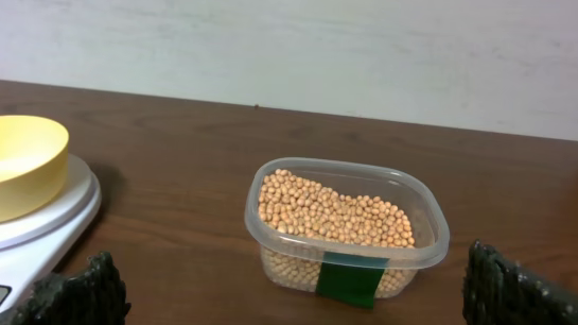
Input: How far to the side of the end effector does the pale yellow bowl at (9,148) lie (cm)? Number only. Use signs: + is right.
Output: -26.4
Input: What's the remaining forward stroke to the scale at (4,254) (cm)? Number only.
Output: 13.8
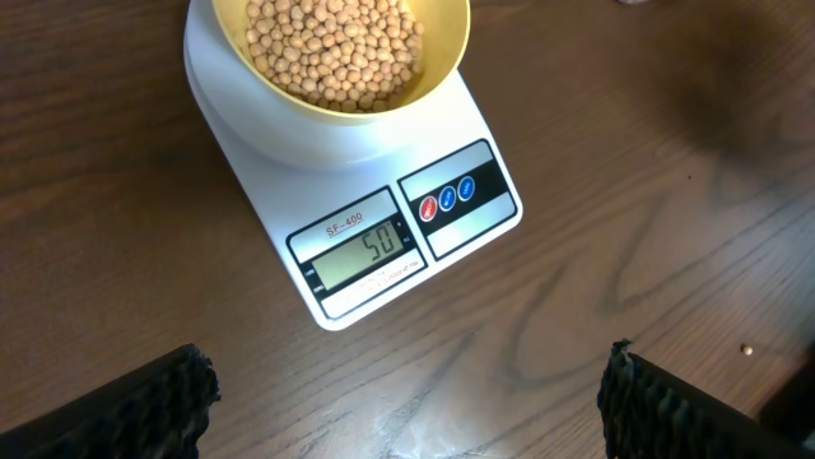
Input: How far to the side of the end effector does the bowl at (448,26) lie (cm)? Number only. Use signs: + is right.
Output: 2.0
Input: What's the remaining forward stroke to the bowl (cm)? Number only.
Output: 17.0
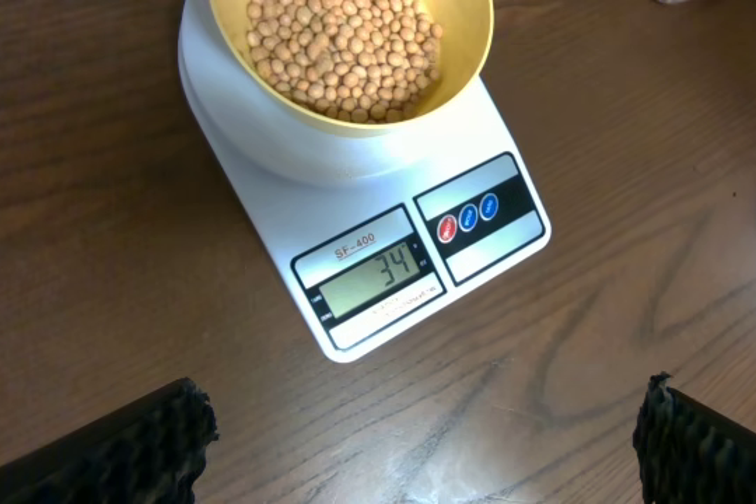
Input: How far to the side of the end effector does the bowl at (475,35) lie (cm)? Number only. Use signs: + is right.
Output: 2.2
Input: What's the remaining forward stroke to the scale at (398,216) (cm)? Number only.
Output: 15.8
